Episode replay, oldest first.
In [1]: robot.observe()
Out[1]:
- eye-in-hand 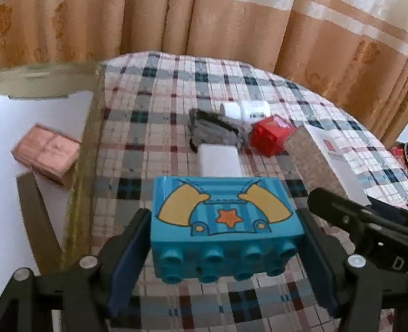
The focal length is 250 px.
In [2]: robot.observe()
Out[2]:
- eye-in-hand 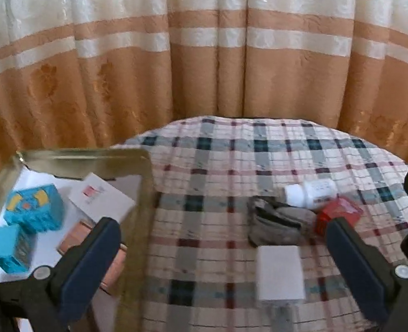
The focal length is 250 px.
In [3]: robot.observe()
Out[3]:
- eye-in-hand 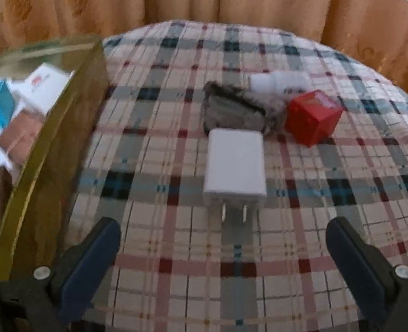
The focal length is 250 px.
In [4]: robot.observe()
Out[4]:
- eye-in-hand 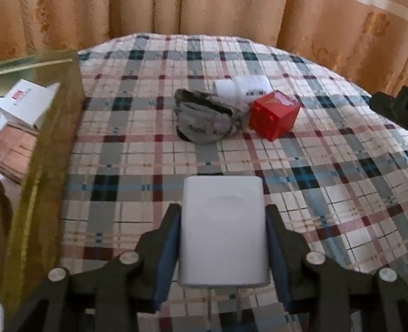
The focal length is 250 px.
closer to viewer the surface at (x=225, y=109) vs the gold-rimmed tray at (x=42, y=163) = the gold-rimmed tray at (x=42, y=163)
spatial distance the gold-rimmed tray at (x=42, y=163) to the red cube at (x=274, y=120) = 0.19 m
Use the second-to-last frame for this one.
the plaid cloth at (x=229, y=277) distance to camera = 0.13 m
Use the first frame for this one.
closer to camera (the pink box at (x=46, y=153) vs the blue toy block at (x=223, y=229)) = the blue toy block
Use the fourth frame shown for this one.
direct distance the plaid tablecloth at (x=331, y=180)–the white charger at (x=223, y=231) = 0.15 m
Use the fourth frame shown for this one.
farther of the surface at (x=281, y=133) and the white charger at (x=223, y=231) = the surface at (x=281, y=133)
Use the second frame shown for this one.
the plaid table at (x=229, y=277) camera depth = 0.21 m
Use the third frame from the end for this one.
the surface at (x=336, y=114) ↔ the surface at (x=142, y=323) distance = 0.43 m
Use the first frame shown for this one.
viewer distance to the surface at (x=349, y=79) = 0.64 m
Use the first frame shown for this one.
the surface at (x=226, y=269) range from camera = 0.10 m
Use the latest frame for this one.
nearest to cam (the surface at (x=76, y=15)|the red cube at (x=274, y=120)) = the red cube at (x=274, y=120)
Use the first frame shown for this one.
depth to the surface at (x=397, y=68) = 0.49 m
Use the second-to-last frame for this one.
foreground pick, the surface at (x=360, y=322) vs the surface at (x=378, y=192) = the surface at (x=360, y=322)
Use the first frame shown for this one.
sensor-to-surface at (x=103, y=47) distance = 0.43 m
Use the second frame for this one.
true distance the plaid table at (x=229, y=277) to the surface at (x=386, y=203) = 0.21 m
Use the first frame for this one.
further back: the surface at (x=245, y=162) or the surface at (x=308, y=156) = the surface at (x=245, y=162)
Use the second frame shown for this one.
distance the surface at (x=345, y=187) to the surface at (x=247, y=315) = 0.20 m
